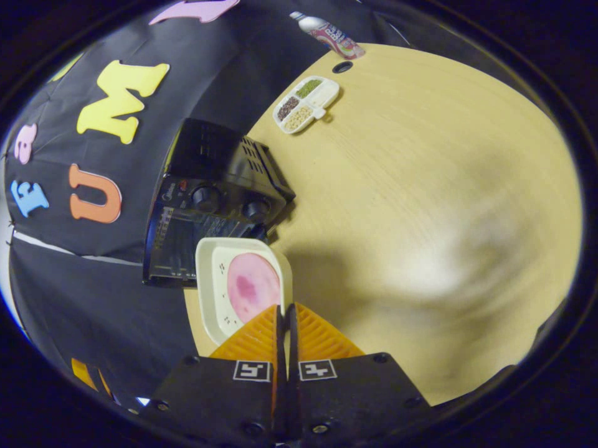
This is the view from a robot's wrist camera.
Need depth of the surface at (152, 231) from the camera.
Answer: roughly 24.4 centimetres
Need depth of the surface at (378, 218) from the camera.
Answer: roughly 22.3 centimetres
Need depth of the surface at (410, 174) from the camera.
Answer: roughly 20.1 centimetres
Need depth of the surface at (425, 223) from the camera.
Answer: roughly 18.1 centimetres
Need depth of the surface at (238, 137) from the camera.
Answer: roughly 35.2 centimetres
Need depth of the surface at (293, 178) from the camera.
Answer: roughly 34.0 centimetres
